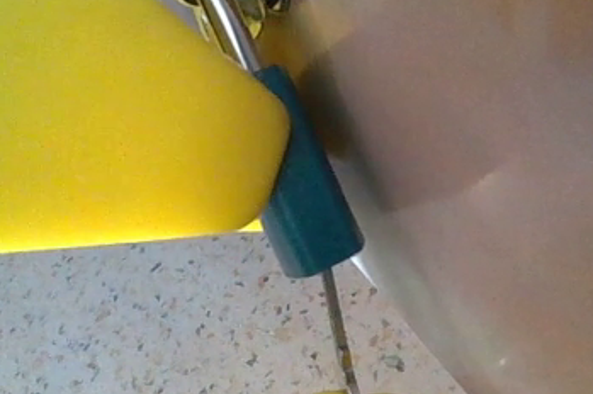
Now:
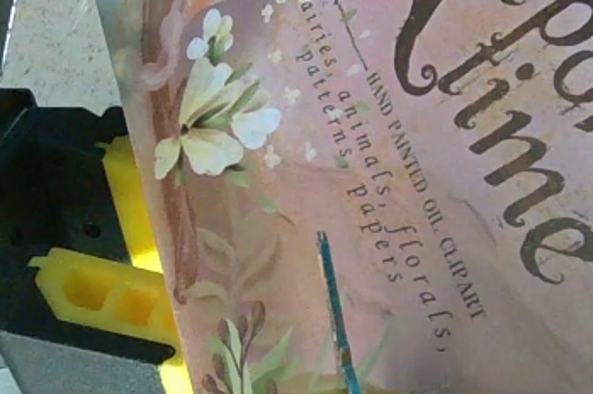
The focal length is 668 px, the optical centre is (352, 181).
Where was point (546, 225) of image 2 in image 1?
moved
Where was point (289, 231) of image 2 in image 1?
moved
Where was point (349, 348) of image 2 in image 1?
moved
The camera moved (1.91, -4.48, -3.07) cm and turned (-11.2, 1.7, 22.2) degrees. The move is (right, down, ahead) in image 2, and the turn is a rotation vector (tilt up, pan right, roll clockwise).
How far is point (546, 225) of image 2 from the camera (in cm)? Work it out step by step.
Match in image 1: it moved, so can't triangulate
Estimated depth ≈ 9.3 cm
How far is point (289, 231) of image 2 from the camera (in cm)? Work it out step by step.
Match in image 1: it moved, so can't triangulate
Estimated depth ≈ 11.8 cm
